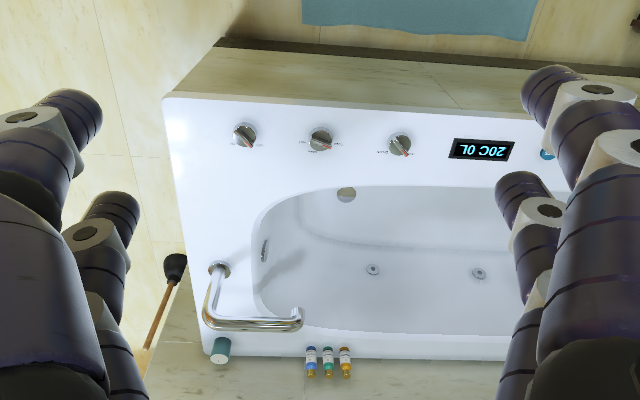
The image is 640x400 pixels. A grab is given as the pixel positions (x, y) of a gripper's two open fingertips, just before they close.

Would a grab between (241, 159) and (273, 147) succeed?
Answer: No

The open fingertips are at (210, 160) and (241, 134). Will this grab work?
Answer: No

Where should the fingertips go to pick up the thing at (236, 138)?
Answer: [[227, 127], [262, 140]]

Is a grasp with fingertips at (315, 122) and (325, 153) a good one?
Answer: Yes

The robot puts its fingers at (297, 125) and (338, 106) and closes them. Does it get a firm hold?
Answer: No

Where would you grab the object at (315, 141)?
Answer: [[303, 139], [338, 137]]

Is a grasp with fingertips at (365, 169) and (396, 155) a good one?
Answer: No

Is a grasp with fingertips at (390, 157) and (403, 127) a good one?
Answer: Yes

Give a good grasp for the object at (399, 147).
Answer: [[382, 150], [415, 135]]

